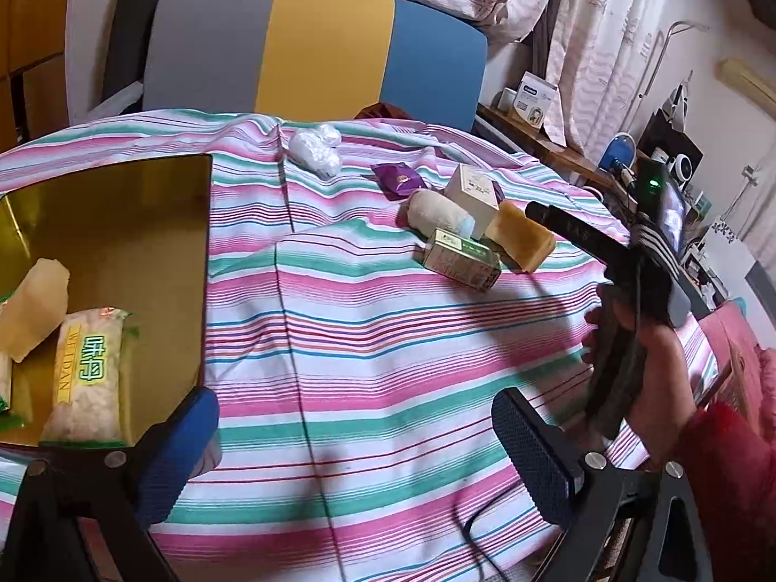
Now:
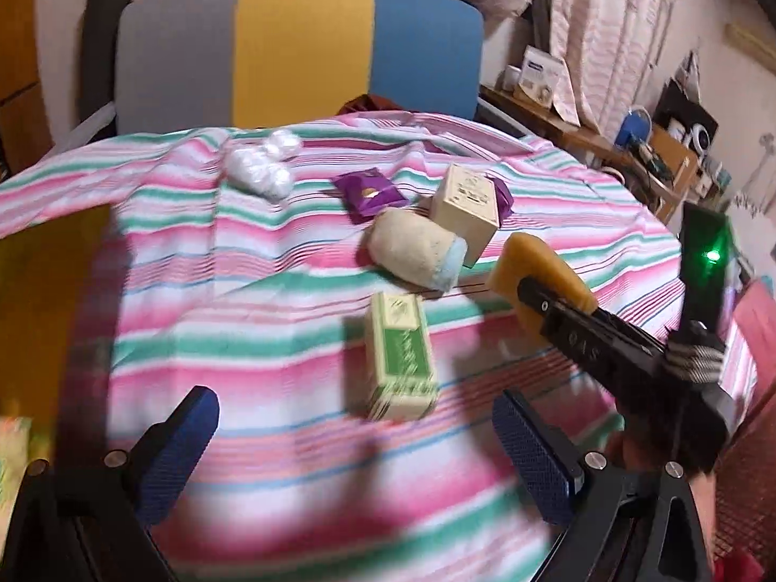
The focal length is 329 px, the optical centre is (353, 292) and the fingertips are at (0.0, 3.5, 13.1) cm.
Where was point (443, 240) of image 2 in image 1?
[461, 212]
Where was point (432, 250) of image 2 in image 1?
[454, 218]
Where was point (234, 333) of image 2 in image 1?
[321, 254]
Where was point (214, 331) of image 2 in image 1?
[306, 250]
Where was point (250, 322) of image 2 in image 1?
[331, 248]
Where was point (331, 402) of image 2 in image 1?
[392, 306]
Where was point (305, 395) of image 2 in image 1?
[372, 302]
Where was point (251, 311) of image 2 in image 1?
[332, 241]
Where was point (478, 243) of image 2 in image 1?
[483, 223]
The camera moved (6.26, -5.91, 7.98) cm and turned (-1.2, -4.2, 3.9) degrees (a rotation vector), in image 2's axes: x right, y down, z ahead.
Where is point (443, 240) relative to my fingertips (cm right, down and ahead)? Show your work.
Same point in image 1: (461, 212)
Lens distortion: too large to triangulate
Depth by eye ~ 23.0 cm
Right of the camera ~ 6.5 cm
Down from the camera ~ -3.8 cm
Offset = (right, down, depth) - fingertips = (6.5, -3.8, 23.0) - (0.0, 3.5, 13.1) = (6.5, -7.3, 9.9) cm
Would closing now pinch that exact spot? no
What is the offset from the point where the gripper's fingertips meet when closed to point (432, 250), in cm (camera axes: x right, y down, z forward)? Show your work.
Same point in image 1: (454, 218)
Lens distortion: too large to triangulate
Depth by eye ~ 22.6 cm
Right of the camera ~ 5.6 cm
Down from the camera ~ -2.9 cm
Offset = (right, down, depth) - fingertips = (5.6, -2.9, 22.6) - (0.0, 3.5, 13.1) = (5.6, -6.4, 9.5) cm
Would closing now pinch that exact spot? no
